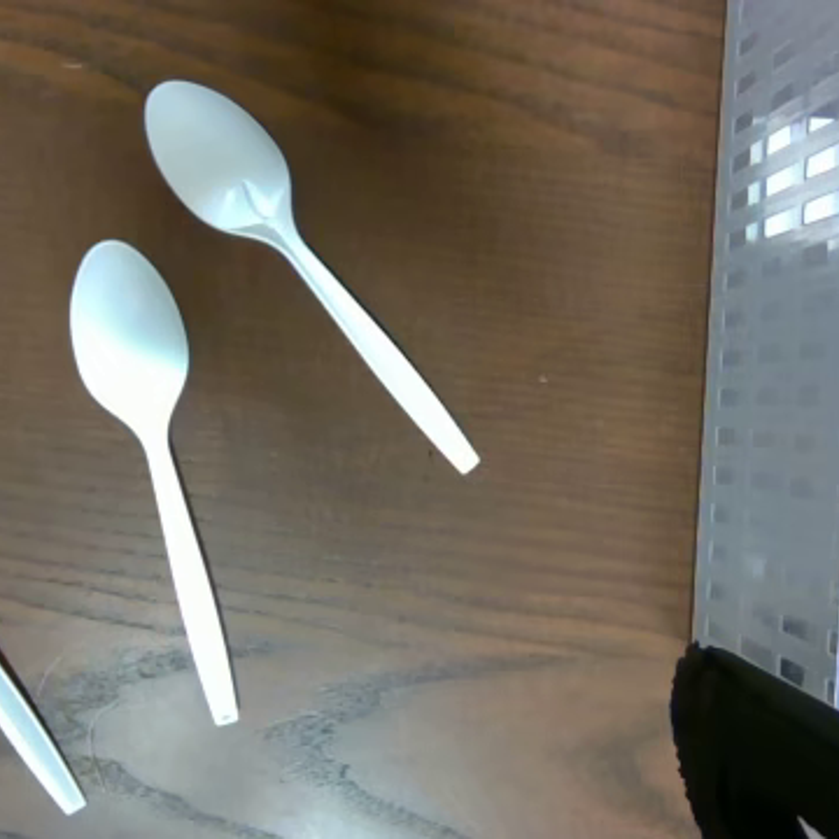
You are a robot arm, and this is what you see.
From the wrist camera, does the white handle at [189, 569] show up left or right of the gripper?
Left
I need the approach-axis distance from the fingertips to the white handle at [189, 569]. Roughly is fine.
14cm
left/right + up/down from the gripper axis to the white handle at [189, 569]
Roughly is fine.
4cm left and 9cm down
